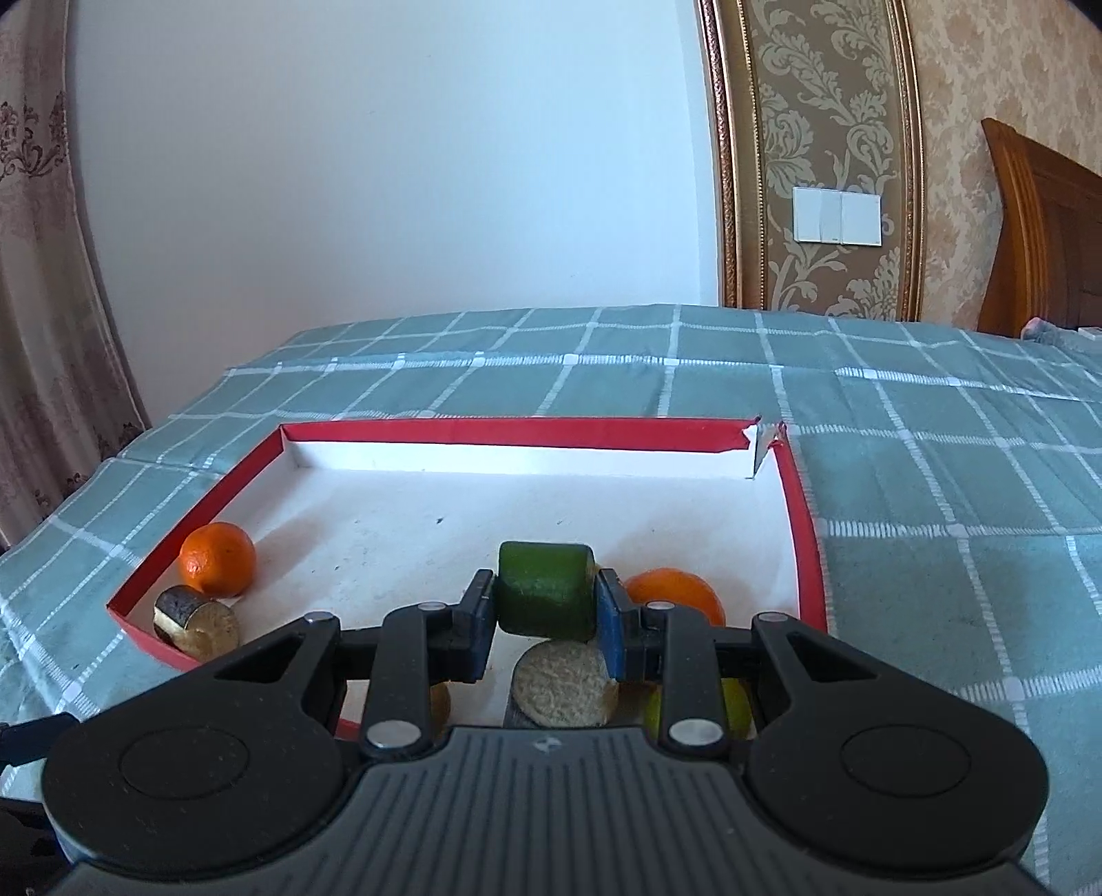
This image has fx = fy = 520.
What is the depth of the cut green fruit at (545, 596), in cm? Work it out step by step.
Real size: about 2.5 cm
Edges: (543, 637), (548, 543)
Apparent size = sqrt((548 - 543)^2 + (637 - 543)^2) = 94 px
Distance from the camera = focal length * real size / apparent size = 520 * 2.5 / 94 = 13.8 cm
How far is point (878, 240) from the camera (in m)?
0.674
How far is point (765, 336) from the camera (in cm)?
46.6
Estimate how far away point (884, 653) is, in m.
0.166
